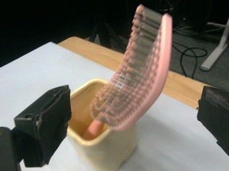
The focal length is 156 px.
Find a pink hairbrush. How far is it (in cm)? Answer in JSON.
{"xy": [146, 71], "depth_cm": 11.0}
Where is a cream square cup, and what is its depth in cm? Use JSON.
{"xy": [103, 149], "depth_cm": 16.5}
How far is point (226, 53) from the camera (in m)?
1.382
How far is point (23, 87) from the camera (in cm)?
39.4
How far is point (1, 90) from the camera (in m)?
0.398
